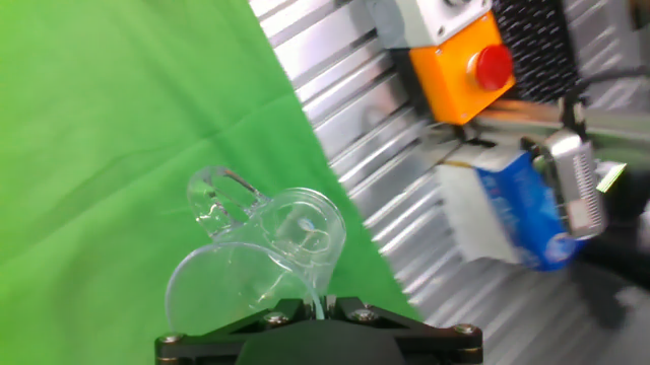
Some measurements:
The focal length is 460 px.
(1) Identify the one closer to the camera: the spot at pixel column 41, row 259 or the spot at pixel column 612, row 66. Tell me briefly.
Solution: It's the spot at pixel column 41, row 259.
